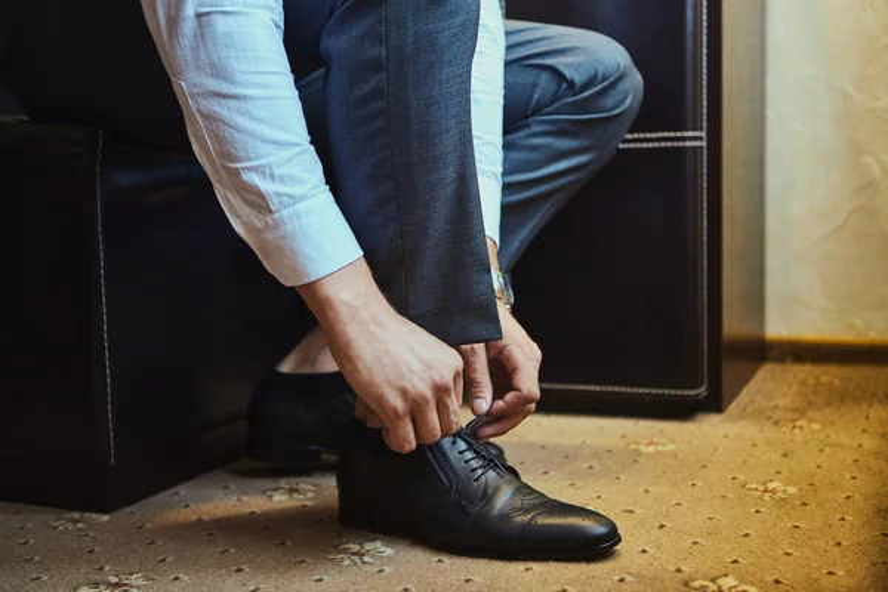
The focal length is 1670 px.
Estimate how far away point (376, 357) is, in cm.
150.1
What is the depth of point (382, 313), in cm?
151.0
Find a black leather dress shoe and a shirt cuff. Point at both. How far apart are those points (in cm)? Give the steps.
Black leather dress shoe: pixel (461, 502), depth ≈ 165.0 cm
Shirt cuff: pixel (302, 240), depth ≈ 148.3 cm
Gap in the image plane ≈ 29.1 cm
Depth gap = 165.0 - 148.3 = 16.7 cm
Distance = √(gap in the image plane² + depth gap²) = √(29.1² + 16.7²) = 33.6 cm
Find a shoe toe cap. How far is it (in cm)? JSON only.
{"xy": [574, 527], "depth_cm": 161.9}
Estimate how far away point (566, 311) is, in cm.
240.9
